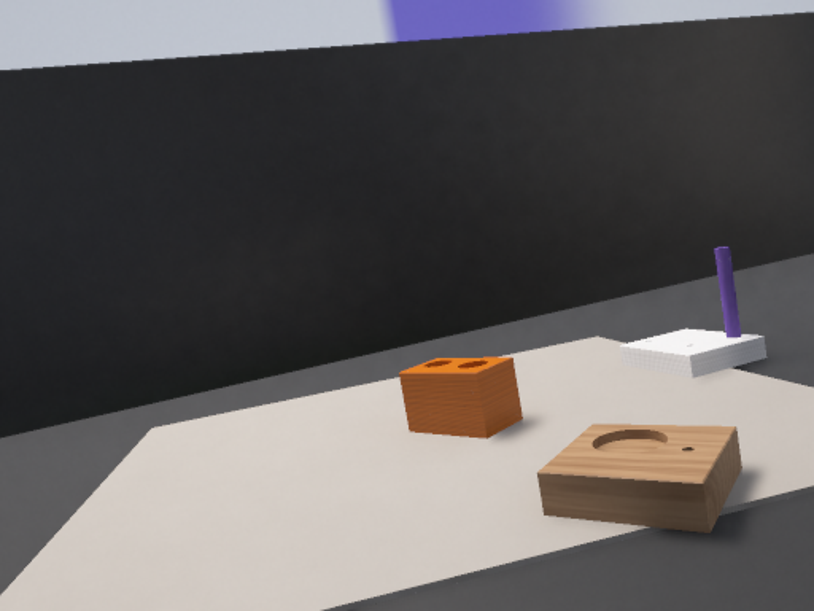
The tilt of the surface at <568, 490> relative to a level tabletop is 90 deg.
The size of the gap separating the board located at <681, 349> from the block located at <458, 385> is 12.5 centimetres.
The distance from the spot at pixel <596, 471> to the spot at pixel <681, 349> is 24.2 centimetres.
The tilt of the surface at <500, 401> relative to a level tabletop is 90 deg.
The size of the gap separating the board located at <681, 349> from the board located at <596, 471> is 15.9 centimetres.
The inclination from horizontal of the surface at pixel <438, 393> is 90 deg.
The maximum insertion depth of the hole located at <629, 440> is 0.5 centimetres.
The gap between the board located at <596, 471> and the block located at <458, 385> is 8.3 centimetres.
